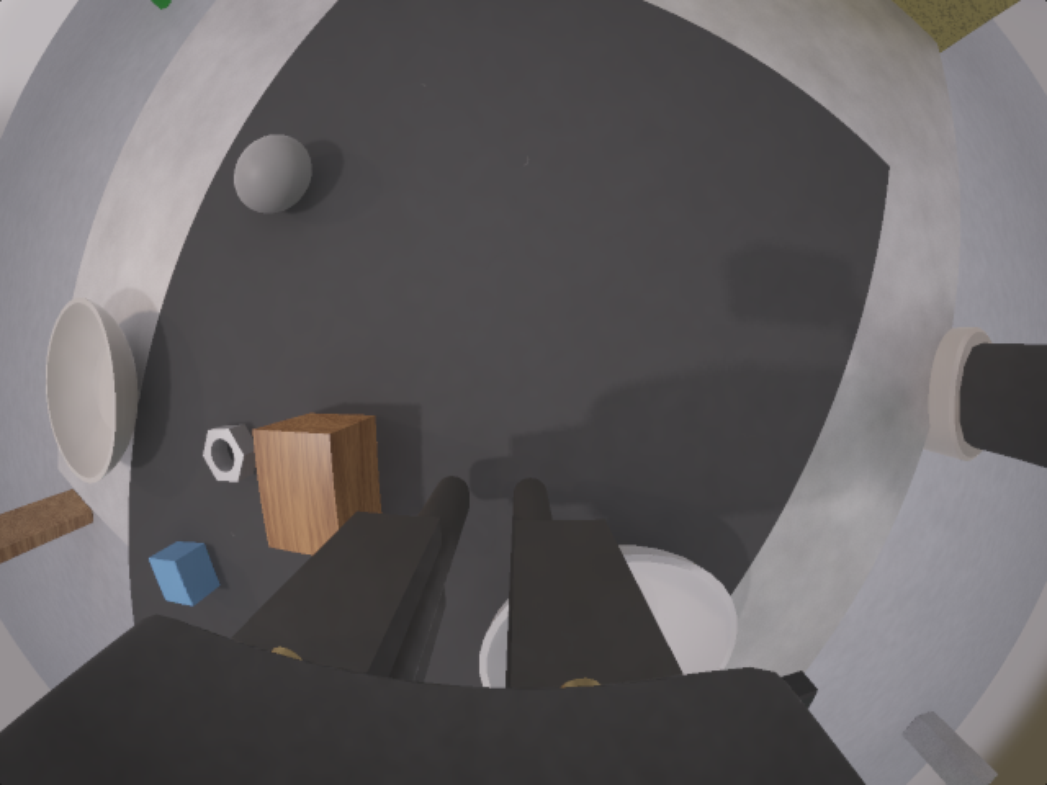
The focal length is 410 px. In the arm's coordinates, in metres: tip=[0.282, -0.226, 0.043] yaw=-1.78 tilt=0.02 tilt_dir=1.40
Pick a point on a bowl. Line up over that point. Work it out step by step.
Bowl: at (90, 390)
Going straight down, the gripper lands at: (495, 483)
Offset right in the image ≈ -0.280 m
Offset up in the image ≈ 0.036 m
Image right, in the arm's axes = (cos(yaw), sin(yaw)) = (cos(-1.78), sin(-1.78)) = (-0.208, -0.978)
Image up, in the arm's axes = (-sin(yaw), cos(yaw)) = (0.978, -0.208)
Move = offset right × image right + offset up × image up = -0.280 × (-0.208, -0.978) + 0.036 × (0.978, -0.208) = (0.093, 0.266) m
Goal = tip + move = (0.282, -0.226) + (0.093, 0.266) = (0.375, 0.040) m
Length of the move = √(0.093² + 0.266²) = 0.282 m
Already lined up (within 0.02 m)? 0.282 ≥ 0.02, so no
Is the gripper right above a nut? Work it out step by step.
Nut: at (223, 457)
Going straight down, the gripper lands at: (495, 483)
Offset right in the image ≈ -0.140 m
Offset up in the image ≈ 0.003 m
Image right, in the arm's axes = (cos(yaw), sin(yaw)) = (cos(-1.78), sin(-1.78)) = (-0.208, -0.978)
Image up, in the arm's axes = (-sin(yaw), cos(yaw)) = (0.978, -0.208)
Move = offset right × image right + offset up × image up = -0.140 × (-0.208, -0.978) + 0.003 × (0.978, -0.208) = (0.032, 0.136) m
Goal = tip + move = (0.282, -0.226) + (0.032, 0.136) = (0.314, -0.090) m
Length of the move = √(0.032² + 0.136²) = 0.140 m
Lined up (within 0.02 m)? 0.140 ≥ 0.02, so no
